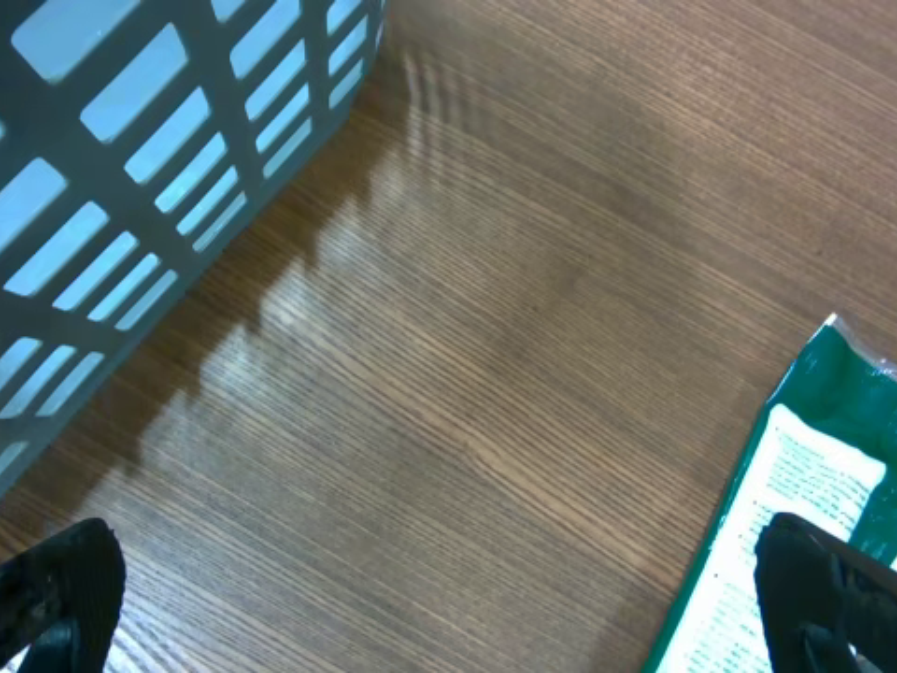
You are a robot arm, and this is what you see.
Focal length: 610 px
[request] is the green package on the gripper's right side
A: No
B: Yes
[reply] B
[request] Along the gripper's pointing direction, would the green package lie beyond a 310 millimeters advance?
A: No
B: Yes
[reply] A
